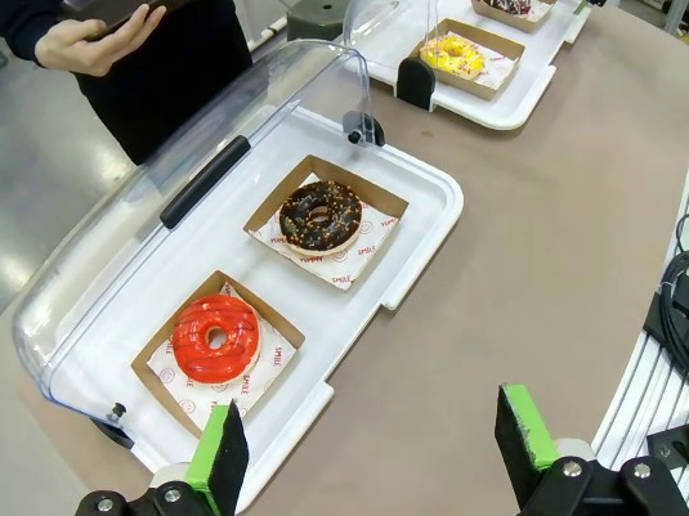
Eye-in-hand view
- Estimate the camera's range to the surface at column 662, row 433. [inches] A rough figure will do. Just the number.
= 20
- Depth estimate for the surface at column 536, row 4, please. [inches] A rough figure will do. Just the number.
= 29
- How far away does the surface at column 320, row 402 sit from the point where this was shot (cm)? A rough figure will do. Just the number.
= 43
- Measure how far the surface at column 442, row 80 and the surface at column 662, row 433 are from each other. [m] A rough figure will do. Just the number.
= 0.60
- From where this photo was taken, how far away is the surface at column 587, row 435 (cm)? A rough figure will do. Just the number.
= 41
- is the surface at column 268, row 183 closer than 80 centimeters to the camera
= Yes
